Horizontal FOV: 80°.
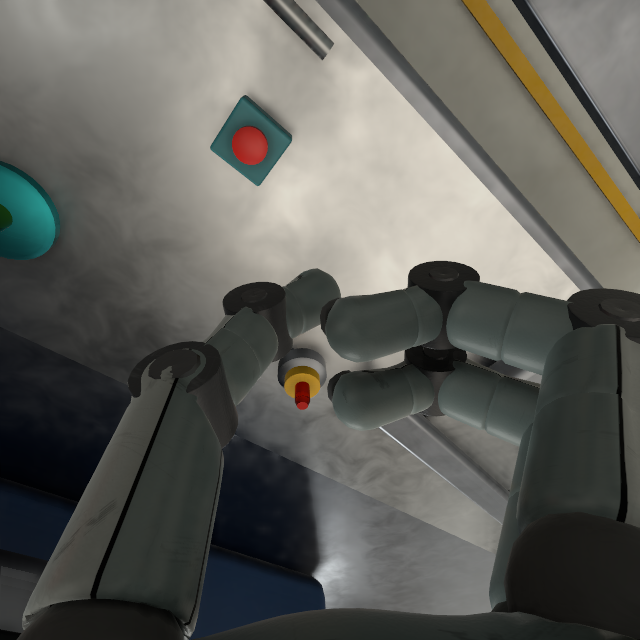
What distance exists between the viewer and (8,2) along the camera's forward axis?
0.30 meters

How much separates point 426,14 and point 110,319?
113.3 centimetres

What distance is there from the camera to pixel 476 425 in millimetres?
94

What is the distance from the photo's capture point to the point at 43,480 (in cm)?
72.2

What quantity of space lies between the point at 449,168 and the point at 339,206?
0.12m

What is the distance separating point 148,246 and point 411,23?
1045 mm

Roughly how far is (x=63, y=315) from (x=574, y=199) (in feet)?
5.08

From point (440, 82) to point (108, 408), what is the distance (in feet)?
3.95

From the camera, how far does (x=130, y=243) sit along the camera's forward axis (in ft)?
1.39

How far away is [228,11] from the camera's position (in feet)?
1.03

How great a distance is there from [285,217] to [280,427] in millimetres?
346

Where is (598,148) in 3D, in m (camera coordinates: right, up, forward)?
(0.912, 0.562, 1.240)

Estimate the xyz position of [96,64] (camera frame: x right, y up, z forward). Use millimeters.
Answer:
(-195, 223, 330)

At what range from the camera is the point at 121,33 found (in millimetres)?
319

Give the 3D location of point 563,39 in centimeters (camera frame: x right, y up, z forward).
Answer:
(27.9, 32.2, 43.4)

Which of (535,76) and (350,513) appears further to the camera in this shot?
(535,76)

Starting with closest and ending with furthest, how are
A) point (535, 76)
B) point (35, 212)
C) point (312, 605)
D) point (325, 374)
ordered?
point (35, 212)
point (325, 374)
point (312, 605)
point (535, 76)

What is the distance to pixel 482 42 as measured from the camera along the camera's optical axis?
3.493 ft

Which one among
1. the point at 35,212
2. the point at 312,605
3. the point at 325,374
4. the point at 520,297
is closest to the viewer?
the point at 520,297

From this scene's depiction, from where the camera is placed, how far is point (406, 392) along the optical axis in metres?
0.10

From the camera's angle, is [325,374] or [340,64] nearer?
[340,64]

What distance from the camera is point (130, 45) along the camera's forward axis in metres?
0.32

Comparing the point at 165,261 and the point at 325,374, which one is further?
the point at 325,374
